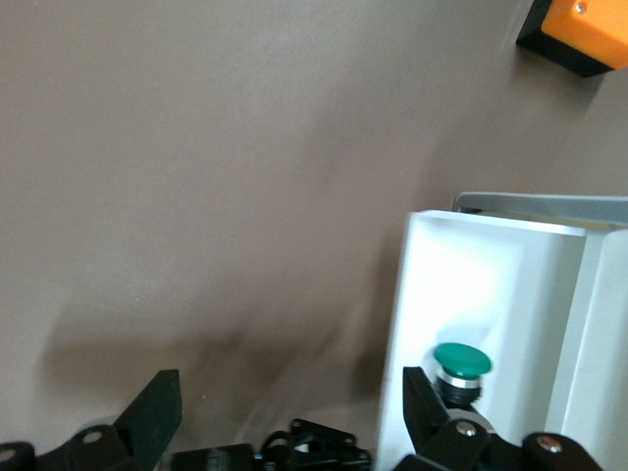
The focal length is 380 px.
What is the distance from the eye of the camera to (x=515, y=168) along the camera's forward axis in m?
0.345

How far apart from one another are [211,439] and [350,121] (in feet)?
1.054

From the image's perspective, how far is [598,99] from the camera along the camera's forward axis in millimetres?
338

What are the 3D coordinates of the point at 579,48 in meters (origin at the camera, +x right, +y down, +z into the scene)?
(0.199, -0.143, 0.284)

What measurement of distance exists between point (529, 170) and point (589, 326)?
196 millimetres

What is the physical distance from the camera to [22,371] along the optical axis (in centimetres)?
33.0

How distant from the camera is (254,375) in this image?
13.88 inches

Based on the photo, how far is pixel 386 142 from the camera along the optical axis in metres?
0.330

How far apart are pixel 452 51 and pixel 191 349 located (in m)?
0.347

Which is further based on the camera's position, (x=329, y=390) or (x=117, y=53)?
(x=329, y=390)

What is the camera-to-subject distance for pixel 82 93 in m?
0.298

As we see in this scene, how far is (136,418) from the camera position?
11.4 centimetres

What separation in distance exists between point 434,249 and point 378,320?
0.138 metres

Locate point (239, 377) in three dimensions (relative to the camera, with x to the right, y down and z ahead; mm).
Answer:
(-71, 130, 351)

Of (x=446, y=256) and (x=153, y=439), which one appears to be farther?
(x=446, y=256)

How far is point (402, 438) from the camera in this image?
0.808 feet

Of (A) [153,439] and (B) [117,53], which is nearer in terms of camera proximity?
(A) [153,439]

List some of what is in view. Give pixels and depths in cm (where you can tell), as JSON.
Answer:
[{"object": "green-capped button", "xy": [461, 363], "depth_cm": 23.2}, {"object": "open drawer", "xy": [412, 294]}]
